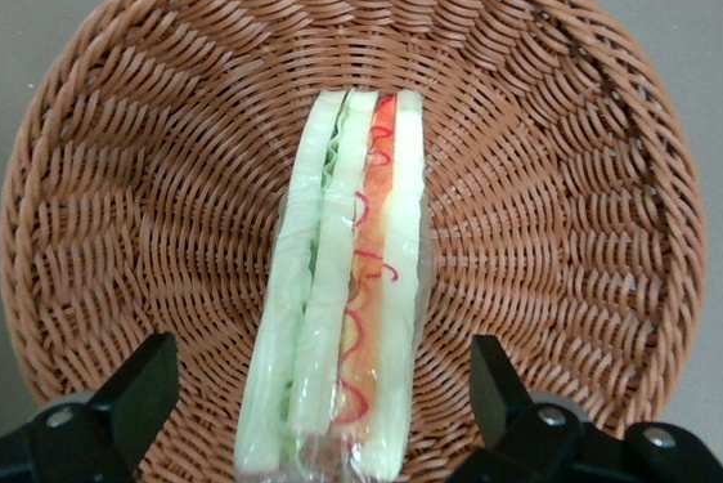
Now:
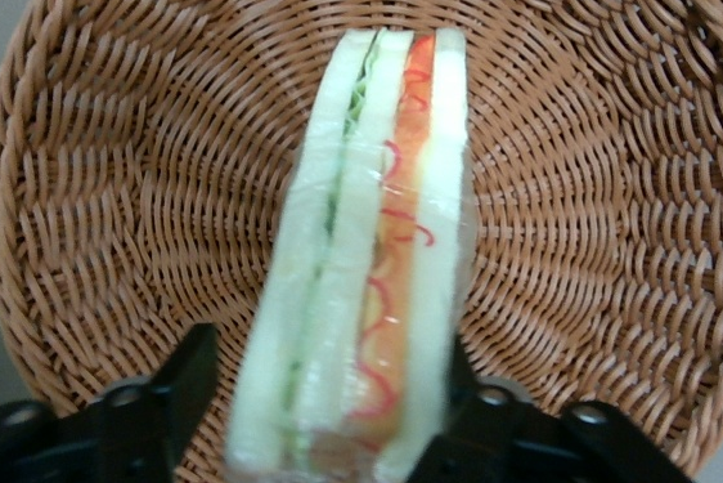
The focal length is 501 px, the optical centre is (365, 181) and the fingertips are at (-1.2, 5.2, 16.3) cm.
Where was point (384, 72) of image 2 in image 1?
[353, 130]
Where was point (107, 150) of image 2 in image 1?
[110, 195]
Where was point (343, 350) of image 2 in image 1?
[326, 370]
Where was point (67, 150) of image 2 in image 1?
[76, 197]
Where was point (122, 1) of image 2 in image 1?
[126, 71]
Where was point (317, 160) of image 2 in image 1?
[299, 210]
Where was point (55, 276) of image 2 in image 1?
[66, 309]
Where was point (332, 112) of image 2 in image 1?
[311, 167]
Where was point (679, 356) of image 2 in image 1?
[611, 364]
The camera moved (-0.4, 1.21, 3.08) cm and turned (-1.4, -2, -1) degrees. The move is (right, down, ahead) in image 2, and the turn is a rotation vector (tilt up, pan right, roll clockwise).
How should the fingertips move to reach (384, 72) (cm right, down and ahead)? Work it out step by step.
In image 1: (353, 130)
Lens distortion: small
Without the rotation = (353, 130) rotated by (1.4, 2, 1) degrees = (371, 118)
Parallax in y = 118 - 72 = 46 px
Pixels from centre = 118 - 181 = -63 px
Depth = (focal length * move down - pixels from centre * move ahead) / parallax = (501 * 1.21 - (-63) * 3.08) / 46 = (606.21 - (-194.04)) / 46 = 800.25 / 46 = 17.4 cm
Right of the camera = (x - centre x) * depth / focal length = (384 - 365) * 17.4 / 501 = 0.7 cm
Down from the camera = (y - centre y) * depth / focal length = (72 - 181) * 17.4 / 501 = -3.8 cm
Offset = (right, down, depth) - fingertips = (0.7, -3.8, 17.4) - (-1.2, 5.2, 16.3) = (1.9, -9.0, 1.1) cm
Would closing now pinch that exact spot? no
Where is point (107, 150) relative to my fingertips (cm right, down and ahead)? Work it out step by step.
In image 1: (110, 195)
Lens distortion: small
Without the rotation = (110, 195) rotated by (1.4, 2, 1) degrees = (132, 178)
Parallax in y = 178 - 150 = 28 px
Pixels from centre = 178 - 181 = -3 px
Depth = (focal length * move down - pixels from centre * move ahead) / parallax = (501 * 1.21 - (-3) * 3.08) / 28 = (606.21 - (-9.24)) / 28 = 615.45 / 28 = 22.0 cm
Right of the camera = (x - centre x) * depth / focal length = (107 - 365) * 22.0 / 501 = -11.3 cm
Down from the camera = (y - centre y) * depth / focal length = (150 - 181) * 22.0 / 501 = -1.4 cm
Offset = (right, down, depth) - fingertips = (-11.3, -1.4, 22.0) - (-1.2, 5.2, 16.3) = (-10.1, -6.6, 5.7) cm
Would closing now pinch that exact spot? no
